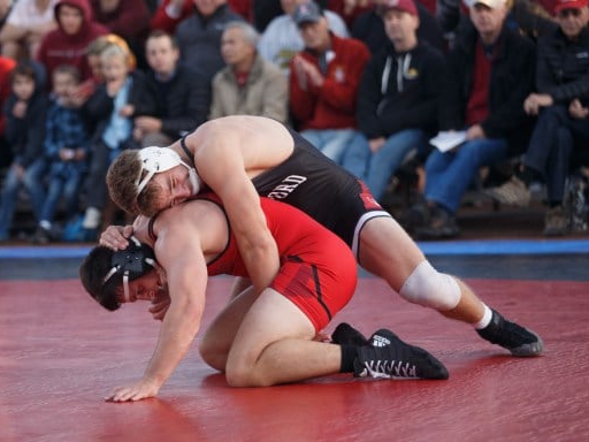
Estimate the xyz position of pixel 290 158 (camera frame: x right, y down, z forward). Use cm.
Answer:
(-1, -20, 823)

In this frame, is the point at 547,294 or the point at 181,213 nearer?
the point at 181,213

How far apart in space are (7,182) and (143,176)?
445 inches

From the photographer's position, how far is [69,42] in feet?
61.8

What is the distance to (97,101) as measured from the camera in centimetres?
1779

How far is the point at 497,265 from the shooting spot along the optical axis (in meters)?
13.5

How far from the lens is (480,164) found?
15719 millimetres

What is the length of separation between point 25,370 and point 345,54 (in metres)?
8.82

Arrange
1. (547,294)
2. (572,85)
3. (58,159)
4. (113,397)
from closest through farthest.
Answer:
(113,397)
(547,294)
(572,85)
(58,159)

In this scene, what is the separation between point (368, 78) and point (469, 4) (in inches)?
36.7

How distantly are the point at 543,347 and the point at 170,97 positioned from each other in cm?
976

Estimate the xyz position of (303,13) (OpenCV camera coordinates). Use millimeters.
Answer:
(54, -1301, 16504)

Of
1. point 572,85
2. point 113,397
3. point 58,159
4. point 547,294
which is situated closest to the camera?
point 113,397

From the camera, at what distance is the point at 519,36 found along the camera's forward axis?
15771 mm

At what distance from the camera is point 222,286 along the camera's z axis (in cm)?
1292

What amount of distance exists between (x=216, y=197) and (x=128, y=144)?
10.0 metres

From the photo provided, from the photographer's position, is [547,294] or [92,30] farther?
[92,30]

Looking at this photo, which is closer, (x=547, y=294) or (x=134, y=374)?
(x=134, y=374)

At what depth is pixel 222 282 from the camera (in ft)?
43.7

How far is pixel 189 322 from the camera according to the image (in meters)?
7.06

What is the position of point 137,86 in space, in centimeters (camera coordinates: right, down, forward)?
(-105, -90, 1765)

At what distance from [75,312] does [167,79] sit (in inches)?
264

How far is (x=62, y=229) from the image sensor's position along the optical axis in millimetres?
18301
